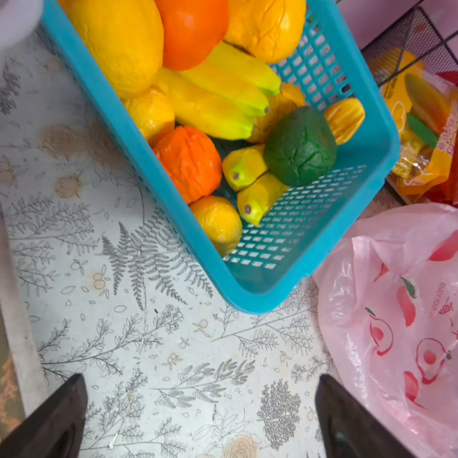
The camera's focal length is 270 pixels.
[request] Looking at this wrist camera image, in which direction, left or right, would the pink plastic bag seen at 411,308 have to be shifted to sit in line with the gripper?
[reply] left
[request] As pictured, is the blue basket seen at 381,150 to the left or the right of the gripper fingers?
[reply] right
[request] Where is the blue basket seen at 381,150 vertically in the frame compared to the pink plastic bag seen at 411,308, up or down?
[reply] up
